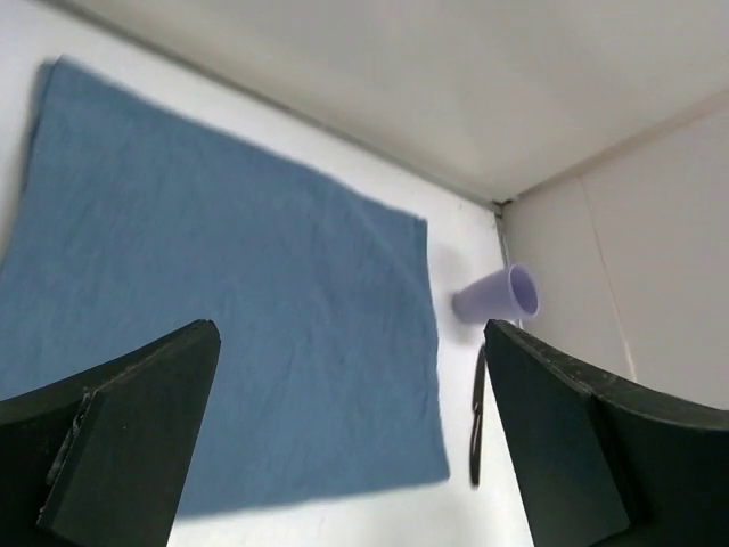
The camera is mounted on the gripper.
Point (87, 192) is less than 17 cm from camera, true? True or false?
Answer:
False
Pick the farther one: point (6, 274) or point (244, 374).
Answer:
point (244, 374)
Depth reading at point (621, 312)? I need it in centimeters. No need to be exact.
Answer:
73
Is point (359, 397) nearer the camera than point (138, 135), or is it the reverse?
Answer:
point (138, 135)
